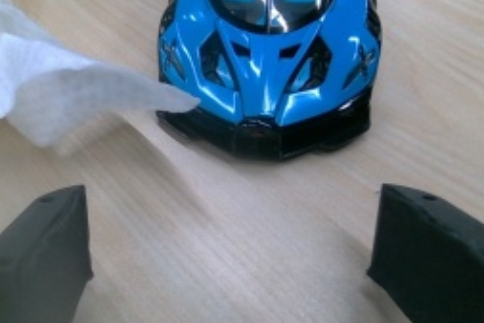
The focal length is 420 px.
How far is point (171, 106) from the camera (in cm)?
11.8
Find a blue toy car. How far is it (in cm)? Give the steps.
Position in the image: (274, 43)
Edges: (159, 59), (379, 59)
Apparent size = 379 - 159 = 220 px
Actual size ≈ 6.4 cm
Distance = focal length · actual size / apparent size = 420 · 6.4 / 220 = 12.2 cm
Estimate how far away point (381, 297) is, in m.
0.103
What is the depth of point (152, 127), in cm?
13.8
